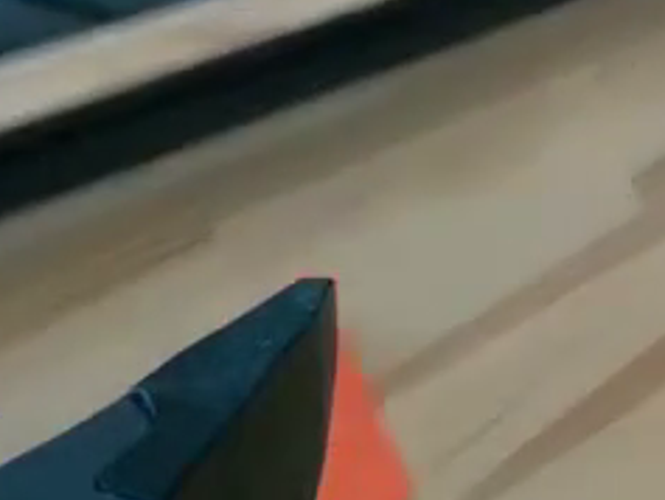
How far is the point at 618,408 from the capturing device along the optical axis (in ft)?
0.99

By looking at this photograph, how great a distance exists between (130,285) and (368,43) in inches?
4.26

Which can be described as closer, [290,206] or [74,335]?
[74,335]

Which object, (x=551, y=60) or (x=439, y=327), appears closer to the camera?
(x=439, y=327)

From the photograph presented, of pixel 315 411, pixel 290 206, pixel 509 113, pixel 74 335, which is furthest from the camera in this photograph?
pixel 509 113

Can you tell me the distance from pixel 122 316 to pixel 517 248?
0.422 feet

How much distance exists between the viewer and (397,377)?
0.943ft

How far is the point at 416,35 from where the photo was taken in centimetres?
30.6

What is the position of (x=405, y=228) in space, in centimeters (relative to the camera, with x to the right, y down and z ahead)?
(2.5, -0.7, 30.0)

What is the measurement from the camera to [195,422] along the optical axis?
7.2cm

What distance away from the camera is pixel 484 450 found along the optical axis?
28.8cm

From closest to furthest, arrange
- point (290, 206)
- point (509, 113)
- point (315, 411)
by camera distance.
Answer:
1. point (315, 411)
2. point (290, 206)
3. point (509, 113)

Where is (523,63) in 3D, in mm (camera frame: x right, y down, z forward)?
(71, -69, 326)

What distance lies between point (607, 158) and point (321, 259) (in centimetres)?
11.5

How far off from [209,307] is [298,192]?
46mm

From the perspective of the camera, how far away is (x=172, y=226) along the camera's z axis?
28.3cm

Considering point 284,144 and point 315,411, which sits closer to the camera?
point 315,411

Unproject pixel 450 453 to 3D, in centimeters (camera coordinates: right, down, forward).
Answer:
(3.7, 6.3, 28.6)

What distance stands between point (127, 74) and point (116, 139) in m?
0.02

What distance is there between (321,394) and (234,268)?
0.19m

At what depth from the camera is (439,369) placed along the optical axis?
291 millimetres

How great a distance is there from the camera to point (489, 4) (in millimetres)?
317

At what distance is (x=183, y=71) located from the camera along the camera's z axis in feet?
0.92
